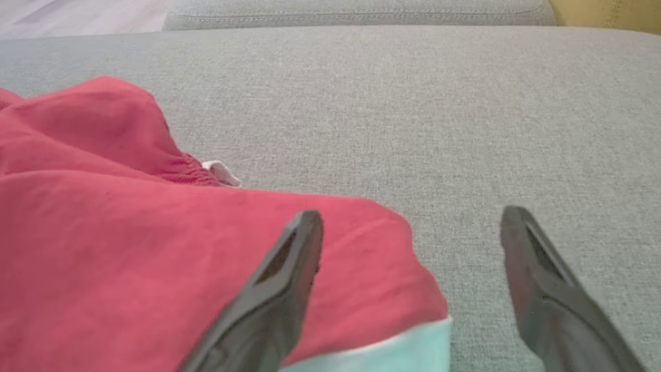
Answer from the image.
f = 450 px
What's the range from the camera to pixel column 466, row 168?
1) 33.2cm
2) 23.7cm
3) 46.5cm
2
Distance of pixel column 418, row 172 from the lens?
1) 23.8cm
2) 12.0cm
1
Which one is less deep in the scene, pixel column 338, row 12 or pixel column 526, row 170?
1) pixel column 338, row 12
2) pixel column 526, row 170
2
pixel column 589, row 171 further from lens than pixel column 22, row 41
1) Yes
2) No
2
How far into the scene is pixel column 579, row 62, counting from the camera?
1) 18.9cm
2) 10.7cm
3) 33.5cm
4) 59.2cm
3
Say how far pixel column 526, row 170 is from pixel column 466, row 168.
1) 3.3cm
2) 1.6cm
1
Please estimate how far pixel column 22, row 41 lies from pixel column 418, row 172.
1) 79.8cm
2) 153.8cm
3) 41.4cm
3
